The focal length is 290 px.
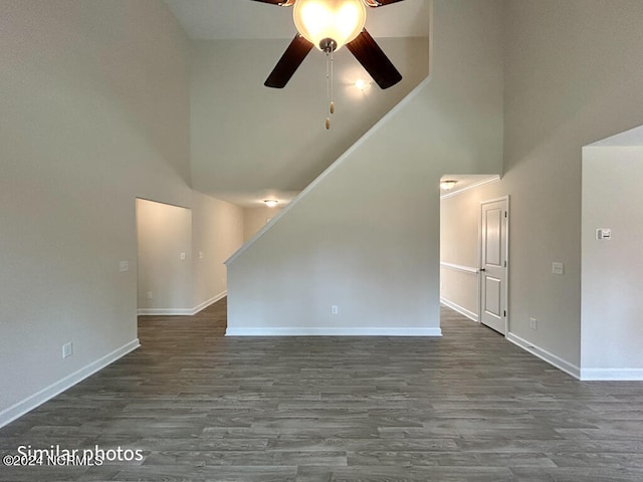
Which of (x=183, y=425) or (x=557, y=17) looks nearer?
(x=183, y=425)

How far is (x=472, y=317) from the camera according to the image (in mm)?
5070

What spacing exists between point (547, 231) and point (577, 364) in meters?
1.42

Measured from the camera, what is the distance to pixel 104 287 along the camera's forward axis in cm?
331

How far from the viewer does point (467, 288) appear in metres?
5.33

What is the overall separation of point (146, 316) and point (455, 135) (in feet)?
19.6

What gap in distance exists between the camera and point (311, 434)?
83.1 inches

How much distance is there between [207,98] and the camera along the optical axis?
526 centimetres

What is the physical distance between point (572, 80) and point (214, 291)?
6.60 meters

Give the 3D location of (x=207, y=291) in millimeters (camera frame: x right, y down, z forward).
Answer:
(-2365, 1052, 6090)

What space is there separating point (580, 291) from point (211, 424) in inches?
143

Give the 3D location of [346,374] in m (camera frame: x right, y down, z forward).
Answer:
(0.26, 1.39, 3.06)

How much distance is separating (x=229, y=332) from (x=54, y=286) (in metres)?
2.18

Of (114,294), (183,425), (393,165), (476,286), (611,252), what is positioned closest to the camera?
(183,425)

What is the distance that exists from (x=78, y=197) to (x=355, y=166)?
10.7ft

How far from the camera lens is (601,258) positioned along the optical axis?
9.61 feet

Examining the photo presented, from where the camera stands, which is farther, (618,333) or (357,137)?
(357,137)

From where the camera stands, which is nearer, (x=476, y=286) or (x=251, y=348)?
(x=251, y=348)

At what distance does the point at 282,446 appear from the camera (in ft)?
6.53

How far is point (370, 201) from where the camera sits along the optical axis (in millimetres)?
4273

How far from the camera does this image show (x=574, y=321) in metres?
3.03

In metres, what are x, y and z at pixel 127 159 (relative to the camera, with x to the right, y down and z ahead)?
(-2.42, -1.02, 3.65)

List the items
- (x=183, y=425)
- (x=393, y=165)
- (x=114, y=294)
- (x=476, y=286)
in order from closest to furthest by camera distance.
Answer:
1. (x=183, y=425)
2. (x=114, y=294)
3. (x=393, y=165)
4. (x=476, y=286)
